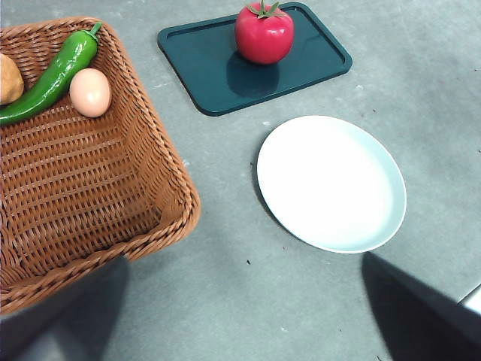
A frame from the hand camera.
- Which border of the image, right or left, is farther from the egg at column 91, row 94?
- Right
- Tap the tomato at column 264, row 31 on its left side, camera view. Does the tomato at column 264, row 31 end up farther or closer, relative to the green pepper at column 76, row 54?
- Farther
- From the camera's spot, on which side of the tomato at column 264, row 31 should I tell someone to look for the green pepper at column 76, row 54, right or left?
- Left
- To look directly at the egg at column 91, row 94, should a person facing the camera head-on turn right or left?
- Right
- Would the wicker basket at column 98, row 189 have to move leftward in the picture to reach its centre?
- No
